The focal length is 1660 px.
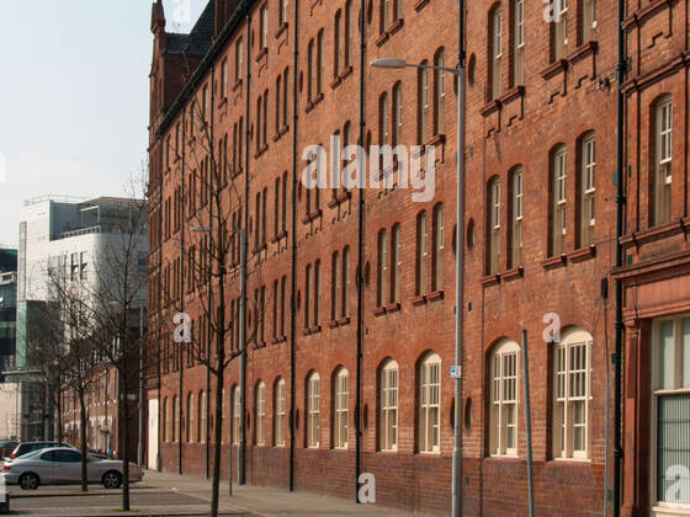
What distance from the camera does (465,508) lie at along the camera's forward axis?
35.1 meters

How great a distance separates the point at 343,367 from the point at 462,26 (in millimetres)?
13867

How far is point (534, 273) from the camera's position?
104 ft

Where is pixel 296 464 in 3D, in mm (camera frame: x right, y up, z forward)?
(-1563, -6642, 53756)

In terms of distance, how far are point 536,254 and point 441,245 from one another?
7.16 m

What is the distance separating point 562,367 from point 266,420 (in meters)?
30.9

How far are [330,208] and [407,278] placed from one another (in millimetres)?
9846

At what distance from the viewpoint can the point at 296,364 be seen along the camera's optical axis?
54.9 metres

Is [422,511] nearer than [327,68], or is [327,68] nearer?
[422,511]

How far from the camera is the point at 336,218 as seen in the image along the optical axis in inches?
1966

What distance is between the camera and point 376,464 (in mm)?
43477

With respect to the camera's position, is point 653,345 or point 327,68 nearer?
point 653,345

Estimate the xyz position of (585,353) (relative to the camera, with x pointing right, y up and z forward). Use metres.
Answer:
(4.20, -1.66, 28.96)

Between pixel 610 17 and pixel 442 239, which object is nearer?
pixel 610 17

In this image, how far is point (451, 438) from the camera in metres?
36.9

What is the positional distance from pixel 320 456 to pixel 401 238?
10.6m

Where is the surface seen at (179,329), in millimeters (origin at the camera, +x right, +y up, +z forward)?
(-7493, -3201, 75500)

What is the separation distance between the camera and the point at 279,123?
199 ft

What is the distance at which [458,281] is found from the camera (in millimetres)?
33236

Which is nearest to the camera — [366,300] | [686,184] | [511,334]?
[686,184]

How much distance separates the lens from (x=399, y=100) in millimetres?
43445

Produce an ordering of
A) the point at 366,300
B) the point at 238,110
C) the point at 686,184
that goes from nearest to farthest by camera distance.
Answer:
1. the point at 686,184
2. the point at 366,300
3. the point at 238,110

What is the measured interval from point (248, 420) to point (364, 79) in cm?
1878
